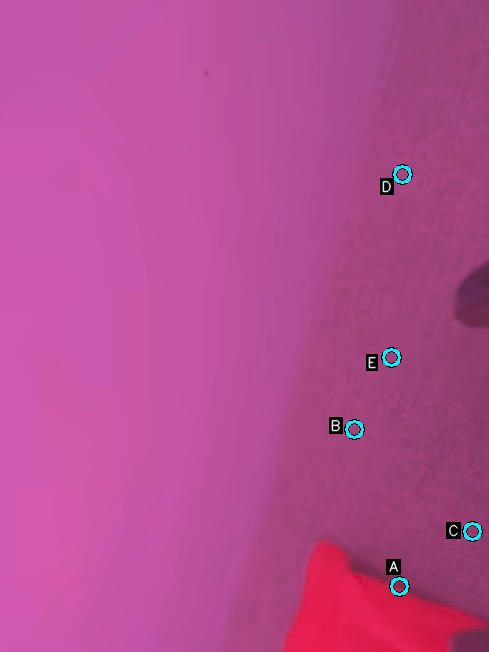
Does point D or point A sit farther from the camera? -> Point D
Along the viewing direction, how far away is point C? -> 23.7 cm
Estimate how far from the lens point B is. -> 28.0 cm
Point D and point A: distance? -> 14.9 cm
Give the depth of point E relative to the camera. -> 27.7 cm
